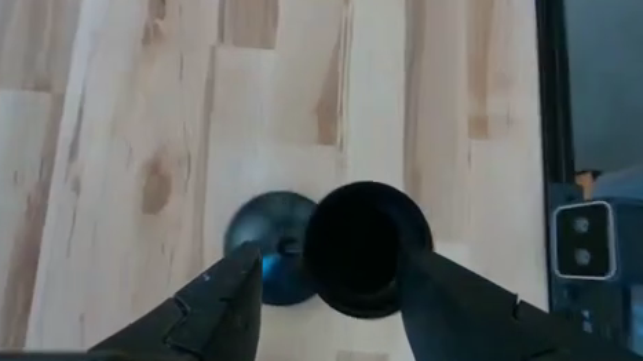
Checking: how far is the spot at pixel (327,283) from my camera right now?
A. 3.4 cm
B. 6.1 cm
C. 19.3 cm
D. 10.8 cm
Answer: D
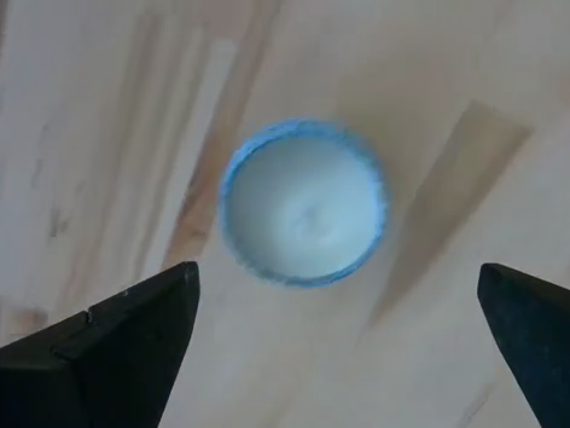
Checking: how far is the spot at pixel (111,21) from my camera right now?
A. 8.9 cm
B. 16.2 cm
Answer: B
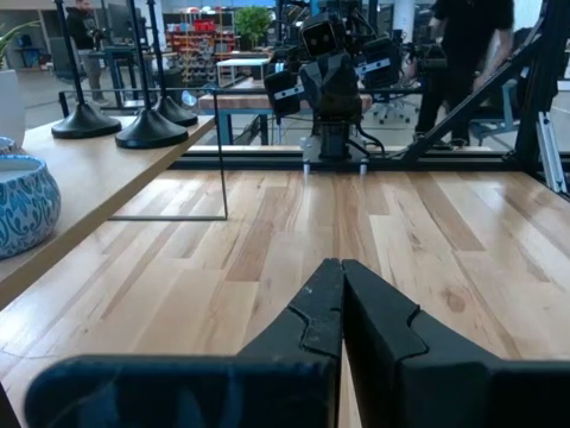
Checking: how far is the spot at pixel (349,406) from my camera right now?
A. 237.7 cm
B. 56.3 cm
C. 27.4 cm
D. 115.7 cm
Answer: C
